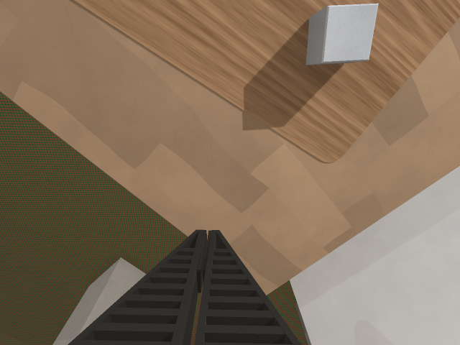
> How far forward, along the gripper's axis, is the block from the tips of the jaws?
9 centimeters.
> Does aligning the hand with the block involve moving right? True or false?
True.
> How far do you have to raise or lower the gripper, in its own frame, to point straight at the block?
Up 10 centimeters.
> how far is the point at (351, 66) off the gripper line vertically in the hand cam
Up 8 centimeters.
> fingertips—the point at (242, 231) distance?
16 centimeters.
